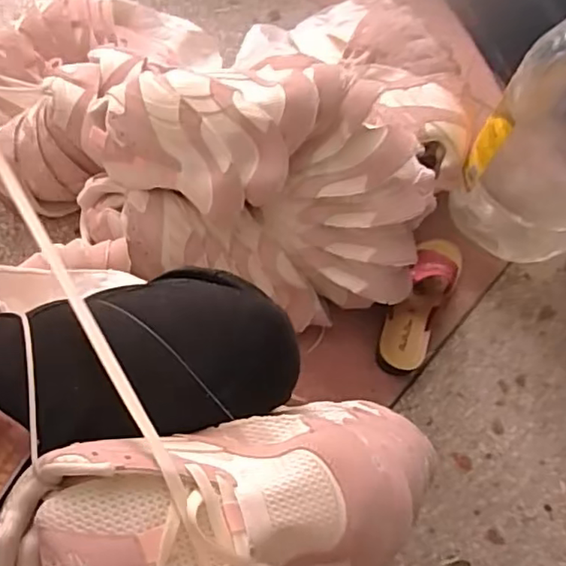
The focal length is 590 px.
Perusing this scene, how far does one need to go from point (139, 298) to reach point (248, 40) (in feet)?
2.714

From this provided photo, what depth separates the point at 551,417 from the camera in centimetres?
86.8

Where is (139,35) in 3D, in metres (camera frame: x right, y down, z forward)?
(-0.251, -0.423, 1.044)

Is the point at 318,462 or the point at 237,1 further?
the point at 237,1

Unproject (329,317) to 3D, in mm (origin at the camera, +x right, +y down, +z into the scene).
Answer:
(62, 53, 863)

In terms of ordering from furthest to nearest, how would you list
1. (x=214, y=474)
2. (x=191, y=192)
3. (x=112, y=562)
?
(x=191, y=192), (x=214, y=474), (x=112, y=562)

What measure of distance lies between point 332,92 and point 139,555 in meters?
0.580

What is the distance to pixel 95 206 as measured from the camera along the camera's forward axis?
769 millimetres

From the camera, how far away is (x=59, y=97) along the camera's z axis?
0.795 metres

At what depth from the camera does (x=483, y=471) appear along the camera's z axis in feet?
2.689

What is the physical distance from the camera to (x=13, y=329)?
1.225ft

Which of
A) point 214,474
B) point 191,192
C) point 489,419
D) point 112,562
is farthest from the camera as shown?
point 489,419

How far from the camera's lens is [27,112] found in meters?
0.853

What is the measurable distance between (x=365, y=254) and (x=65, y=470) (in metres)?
0.526

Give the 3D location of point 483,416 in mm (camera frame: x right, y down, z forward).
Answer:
(273, 189, 857)

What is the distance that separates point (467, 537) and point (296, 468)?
554 millimetres

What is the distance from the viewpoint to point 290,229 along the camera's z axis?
773mm

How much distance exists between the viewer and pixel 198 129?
0.706 meters

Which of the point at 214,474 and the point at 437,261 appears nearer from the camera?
the point at 214,474

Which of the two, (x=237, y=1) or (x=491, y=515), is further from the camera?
(x=237, y=1)

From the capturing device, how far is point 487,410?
86.1cm

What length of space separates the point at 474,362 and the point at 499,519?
218mm

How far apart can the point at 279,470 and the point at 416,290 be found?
0.610m
